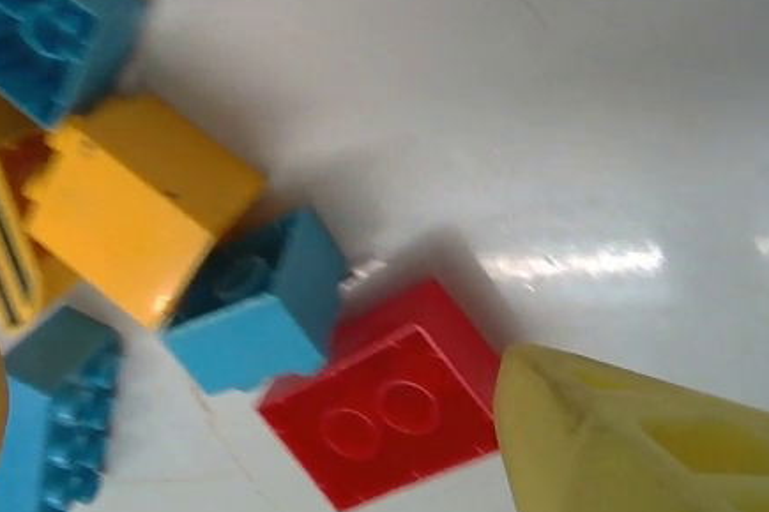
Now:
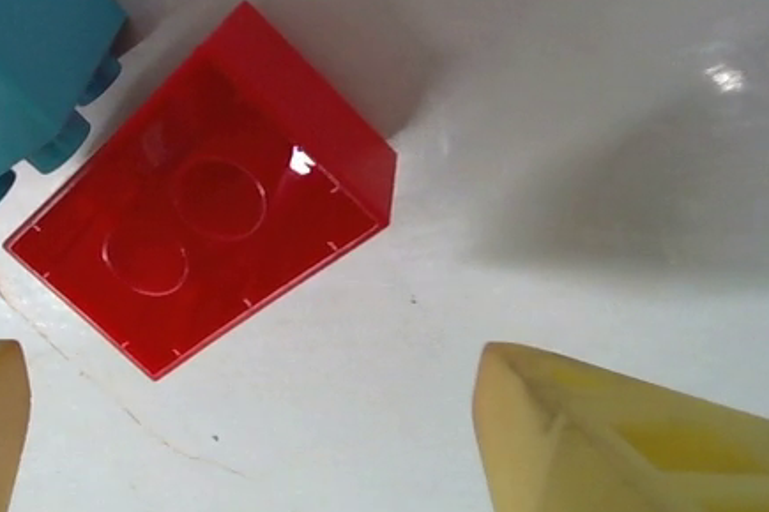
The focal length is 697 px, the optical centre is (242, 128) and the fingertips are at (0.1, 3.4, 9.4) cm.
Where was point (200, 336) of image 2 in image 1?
[379, 491]
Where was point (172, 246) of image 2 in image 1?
[372, 432]
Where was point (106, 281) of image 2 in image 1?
[322, 445]
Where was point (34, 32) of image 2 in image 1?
[310, 293]
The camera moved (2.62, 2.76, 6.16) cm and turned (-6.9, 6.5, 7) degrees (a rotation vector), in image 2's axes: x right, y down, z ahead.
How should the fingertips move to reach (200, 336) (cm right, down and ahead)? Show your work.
Match in image 1: (379, 491)
Lens distortion: small
With the camera's turn undone = (379, 491) rotated by (6.9, -6.5, -7) degrees = (329, 372)
Disparity in x = 329 - 200 = 129 px
Pixels from centre = 329 - 242 = 87 px
Depth = (focal length * move right - pixels from centre * move ahead) / disparity = (697 * 2.62 - 87 * 6.16) / 129 = (1826.14 - 535.92) / 129 = 1290.22 / 129 = 10.0 cm
Right of the camera = (x - centre x) * depth / focal length = (200 - 242) * 10.0 / 697 = -0.6 cm
Down from the camera = (y - centre y) * depth / focal length = (336 - 128) * 10.0 / 697 = 3.0 cm
From the fingertips = (right, down, depth) - fingertips = (-0.6, 3.0, 10.0) - (0.1, 3.4, 9.4) = (-0.7, -0.4, 0.6) cm
Between the fingers? maybe
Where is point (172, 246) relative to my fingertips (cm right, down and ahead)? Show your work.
Match in image 1: (372, 432)
Lens distortion: small
With the camera's turn undone = (372, 432) rotated by (6.9, -6.5, -7) degrees = (317, 321)
Disparity in x = 317 - 172 = 145 px
Pixels from centre = 317 - 242 = 75 px
Depth = (focal length * move right - pixels from centre * move ahead) / disparity = (697 * 2.62 - 75 * 6.16) / 145 = (1826.14 - 462) / 145 = 1364.14 / 145 = 9.4 cm
Right of the camera = (x - centre x) * depth / focal length = (172 - 242) * 9.4 / 697 = -0.9 cm
Down from the camera = (y - centre y) * depth / focal length = (246 - 128) * 9.4 / 697 = 1.6 cm
From the fingertips = (right, down, depth) - fingertips = (-0.9, 1.6, 9.4) - (0.1, 3.4, 9.4) = (-1.0, -1.8, 0.0) cm
Between the fingers? maybe
